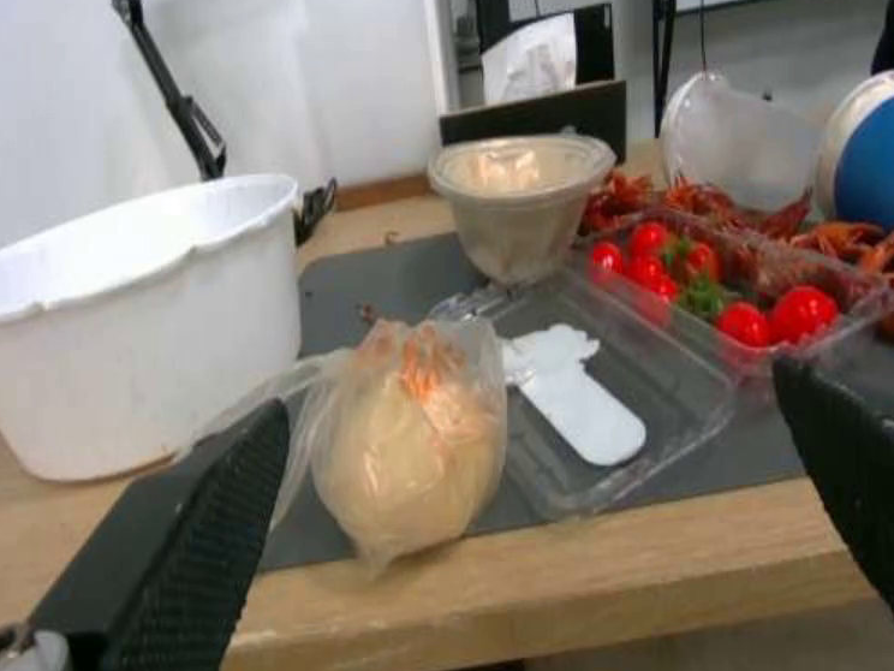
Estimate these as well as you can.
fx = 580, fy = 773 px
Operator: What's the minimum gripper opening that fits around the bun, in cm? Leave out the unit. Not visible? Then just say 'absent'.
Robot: 8.4
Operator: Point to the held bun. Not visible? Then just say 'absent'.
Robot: absent
